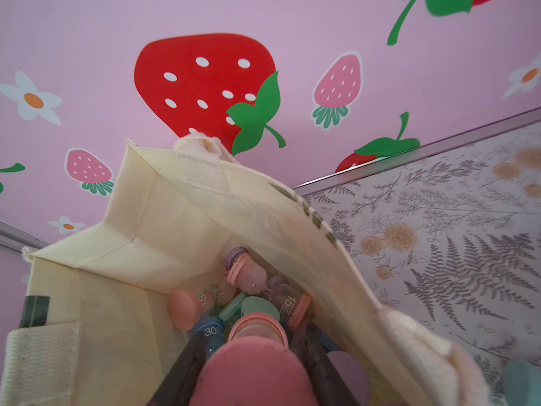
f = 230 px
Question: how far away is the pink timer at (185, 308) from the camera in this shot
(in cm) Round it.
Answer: 24 cm.

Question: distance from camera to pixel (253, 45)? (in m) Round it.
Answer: It's about 0.26 m away.

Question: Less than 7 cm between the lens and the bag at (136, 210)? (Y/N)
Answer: N

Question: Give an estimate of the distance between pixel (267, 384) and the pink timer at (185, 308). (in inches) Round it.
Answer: The distance is about 8 in.

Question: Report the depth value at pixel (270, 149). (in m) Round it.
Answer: It's roughly 0.36 m from the lens.

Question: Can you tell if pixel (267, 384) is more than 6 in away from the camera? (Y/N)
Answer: N

